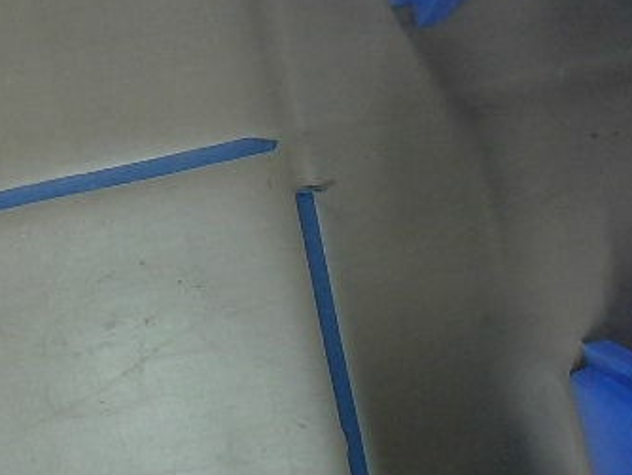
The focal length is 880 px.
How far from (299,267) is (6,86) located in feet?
0.62

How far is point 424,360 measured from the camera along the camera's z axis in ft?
1.61

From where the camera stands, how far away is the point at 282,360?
1.606 ft

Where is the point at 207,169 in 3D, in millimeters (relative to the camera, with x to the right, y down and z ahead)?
(-60, -37, 485)

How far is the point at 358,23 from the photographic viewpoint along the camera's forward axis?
0.48 metres

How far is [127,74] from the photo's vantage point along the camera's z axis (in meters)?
0.48

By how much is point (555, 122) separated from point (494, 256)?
0.258ft

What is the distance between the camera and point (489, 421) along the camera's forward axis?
1.615ft

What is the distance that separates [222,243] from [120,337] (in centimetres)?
7.9

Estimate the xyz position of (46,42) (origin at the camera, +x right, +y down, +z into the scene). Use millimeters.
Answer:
(-147, -106, 481)

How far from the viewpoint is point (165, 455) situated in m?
0.49

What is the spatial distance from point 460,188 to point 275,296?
0.12m

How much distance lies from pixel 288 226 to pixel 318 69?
0.09 metres

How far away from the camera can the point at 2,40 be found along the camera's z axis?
48.1cm

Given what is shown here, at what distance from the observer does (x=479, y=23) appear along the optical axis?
484mm

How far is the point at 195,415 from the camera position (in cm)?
49.0

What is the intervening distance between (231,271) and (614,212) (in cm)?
21.2

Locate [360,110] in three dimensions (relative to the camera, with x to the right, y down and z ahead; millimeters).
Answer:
(24, -68, 485)
